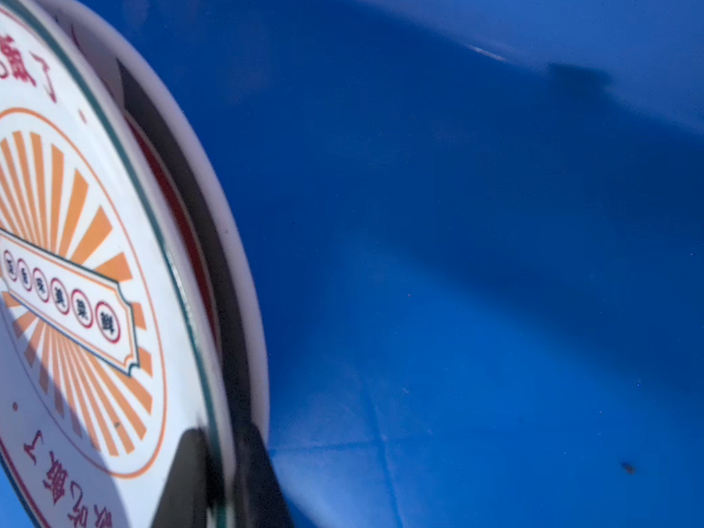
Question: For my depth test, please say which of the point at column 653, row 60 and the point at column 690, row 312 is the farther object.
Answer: point at column 690, row 312

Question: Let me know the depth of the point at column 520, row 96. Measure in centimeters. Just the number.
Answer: 14.2

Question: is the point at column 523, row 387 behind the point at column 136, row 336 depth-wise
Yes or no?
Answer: Yes

